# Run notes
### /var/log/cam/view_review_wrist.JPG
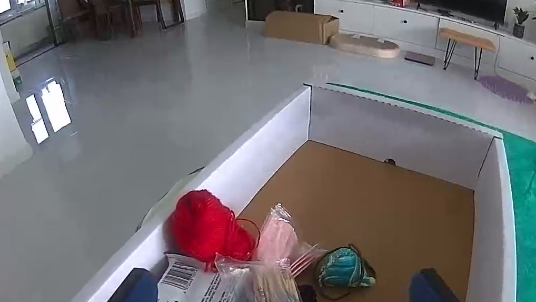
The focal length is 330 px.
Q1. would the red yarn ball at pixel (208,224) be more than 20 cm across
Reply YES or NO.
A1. NO

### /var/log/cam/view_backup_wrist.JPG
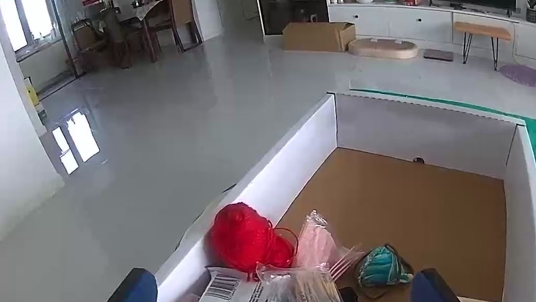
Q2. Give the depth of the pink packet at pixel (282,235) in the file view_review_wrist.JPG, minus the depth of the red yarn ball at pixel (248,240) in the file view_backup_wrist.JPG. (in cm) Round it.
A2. 5 cm

